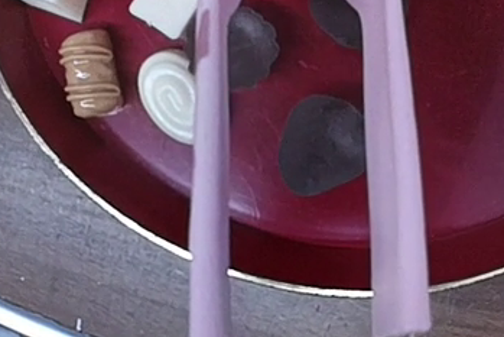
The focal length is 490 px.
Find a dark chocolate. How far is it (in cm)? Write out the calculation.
Pixel: (324, 135)
Edges: (322, 96), (322, 193)
Size in pixels = 193 − 96 = 97 px
Actual size ≈ 3.2 cm
Depth = focal length × actual size / size in pixels = 490 × 3.2 / 97 = 16.2 cm
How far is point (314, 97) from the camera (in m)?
0.16
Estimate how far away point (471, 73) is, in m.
0.17
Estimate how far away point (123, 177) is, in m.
0.17
